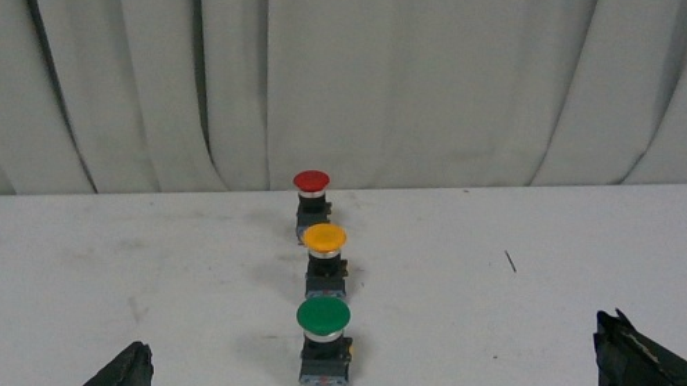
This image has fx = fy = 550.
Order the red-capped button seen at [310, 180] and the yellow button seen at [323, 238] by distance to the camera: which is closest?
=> the yellow button
